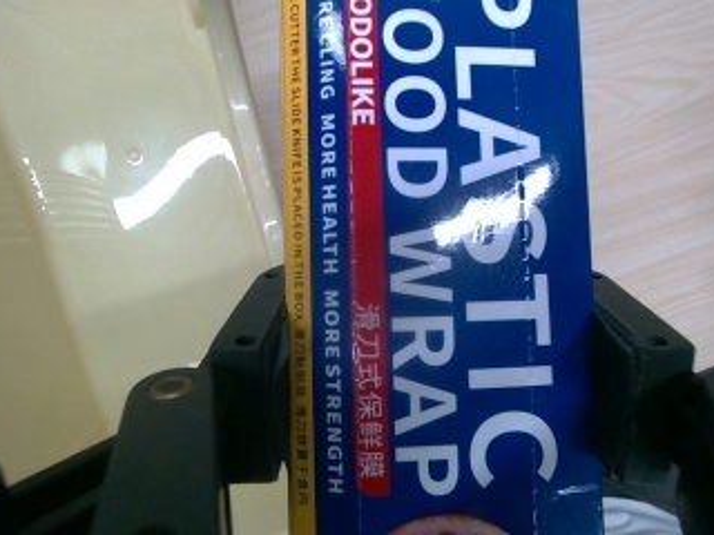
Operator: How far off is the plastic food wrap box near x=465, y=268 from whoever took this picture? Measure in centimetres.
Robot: 8.2cm
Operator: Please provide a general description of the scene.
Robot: A black gripper holds a blue box of plastic food wrap, which bears large white lettering along with red and yellow stripes. A glossy cream-coloured container or tray is on the left, and a pale wood-grain surface is visible in the background.
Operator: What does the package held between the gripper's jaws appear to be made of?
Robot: It appears to be made of glossy printed cardboard.
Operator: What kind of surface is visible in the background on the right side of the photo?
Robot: A pale wood-grain surface.
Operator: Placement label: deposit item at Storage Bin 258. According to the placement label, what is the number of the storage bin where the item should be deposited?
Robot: Storage Bin 258.
